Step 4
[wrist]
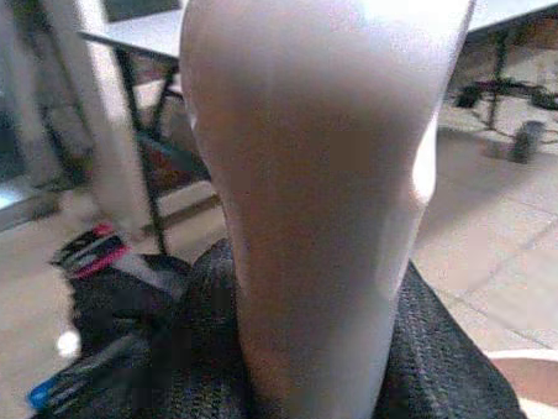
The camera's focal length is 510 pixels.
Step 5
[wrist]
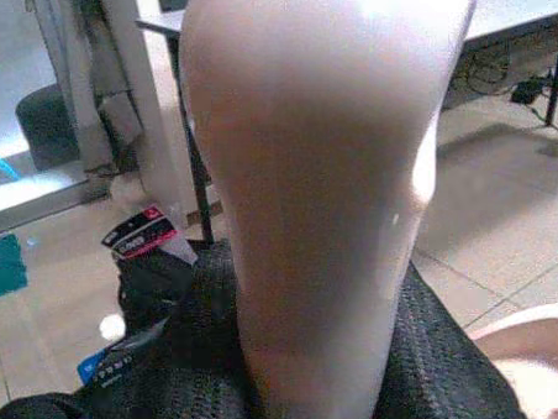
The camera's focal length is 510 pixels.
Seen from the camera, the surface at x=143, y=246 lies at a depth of 92.4cm.
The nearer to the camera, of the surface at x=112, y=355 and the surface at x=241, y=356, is the surface at x=241, y=356.
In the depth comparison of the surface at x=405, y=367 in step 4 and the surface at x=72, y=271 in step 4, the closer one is the surface at x=405, y=367 in step 4.
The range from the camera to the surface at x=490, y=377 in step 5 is 6.2cm.
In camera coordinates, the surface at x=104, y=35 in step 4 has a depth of 92.3cm.
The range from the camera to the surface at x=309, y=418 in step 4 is 6.2cm.
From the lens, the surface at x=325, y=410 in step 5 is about 5.9cm away.
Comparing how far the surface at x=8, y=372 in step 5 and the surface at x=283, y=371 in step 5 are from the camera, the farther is the surface at x=8, y=372 in step 5.
